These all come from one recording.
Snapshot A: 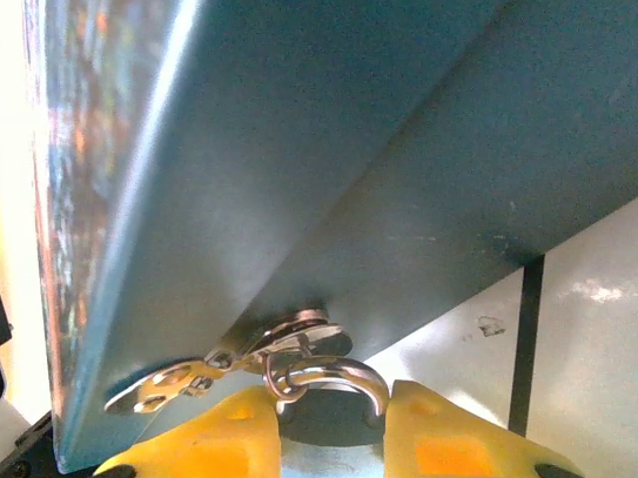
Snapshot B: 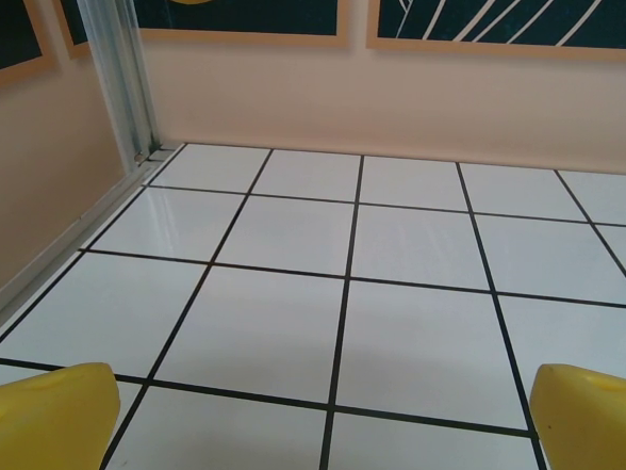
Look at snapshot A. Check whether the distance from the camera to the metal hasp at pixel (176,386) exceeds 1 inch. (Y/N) Y
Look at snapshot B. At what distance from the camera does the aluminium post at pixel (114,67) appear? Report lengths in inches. Somewhere near 17.6 inches.
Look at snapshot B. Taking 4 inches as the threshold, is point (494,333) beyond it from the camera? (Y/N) Y
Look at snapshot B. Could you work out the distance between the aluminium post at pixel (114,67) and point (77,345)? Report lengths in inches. It's about 12.7 inches.
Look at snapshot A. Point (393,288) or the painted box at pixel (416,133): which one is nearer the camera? The painted box at pixel (416,133) is closest.
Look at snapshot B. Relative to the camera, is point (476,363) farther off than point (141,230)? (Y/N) N
